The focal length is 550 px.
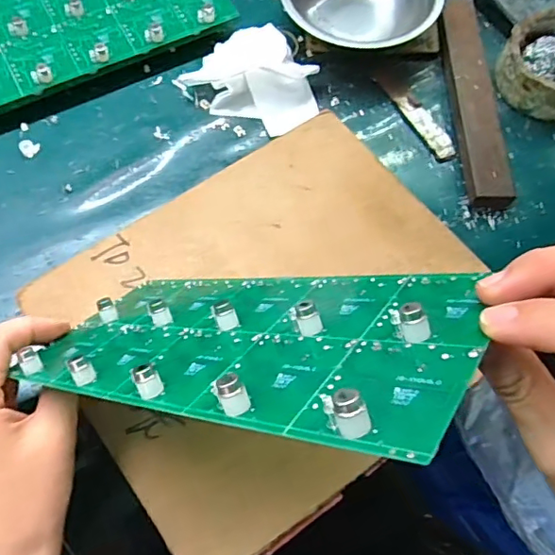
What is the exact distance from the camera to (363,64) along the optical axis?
1.519ft

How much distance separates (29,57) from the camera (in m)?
0.410

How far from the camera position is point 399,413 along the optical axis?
0.519ft

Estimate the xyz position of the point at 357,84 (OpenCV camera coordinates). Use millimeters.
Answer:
(66, -161, 454)

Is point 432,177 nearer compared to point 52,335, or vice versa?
point 52,335

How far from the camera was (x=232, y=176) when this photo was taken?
393 mm

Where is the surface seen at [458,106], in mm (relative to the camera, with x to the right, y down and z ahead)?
(143, -135, 433)

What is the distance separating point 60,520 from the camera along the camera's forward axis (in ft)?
0.864

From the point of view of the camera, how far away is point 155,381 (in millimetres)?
209

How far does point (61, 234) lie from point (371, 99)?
0.869 feet

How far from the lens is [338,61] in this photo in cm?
45.6

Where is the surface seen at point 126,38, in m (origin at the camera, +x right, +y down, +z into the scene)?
(-0.119, -0.189, 0.425)

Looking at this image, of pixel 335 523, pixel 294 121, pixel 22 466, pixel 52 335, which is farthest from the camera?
pixel 335 523

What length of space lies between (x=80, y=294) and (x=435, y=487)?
381 mm

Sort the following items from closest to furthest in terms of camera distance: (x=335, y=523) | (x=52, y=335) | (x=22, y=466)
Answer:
(x=22, y=466) < (x=52, y=335) < (x=335, y=523)

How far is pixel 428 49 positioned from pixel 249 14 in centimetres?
15.9

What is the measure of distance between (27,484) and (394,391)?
7.26 inches

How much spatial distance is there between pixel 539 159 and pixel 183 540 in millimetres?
373

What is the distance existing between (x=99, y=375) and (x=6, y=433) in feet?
0.191

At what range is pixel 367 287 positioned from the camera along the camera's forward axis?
0.796 ft

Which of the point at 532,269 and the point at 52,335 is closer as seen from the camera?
the point at 532,269

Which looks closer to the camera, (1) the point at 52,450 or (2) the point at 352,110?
(1) the point at 52,450

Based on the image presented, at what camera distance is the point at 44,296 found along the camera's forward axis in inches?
13.45
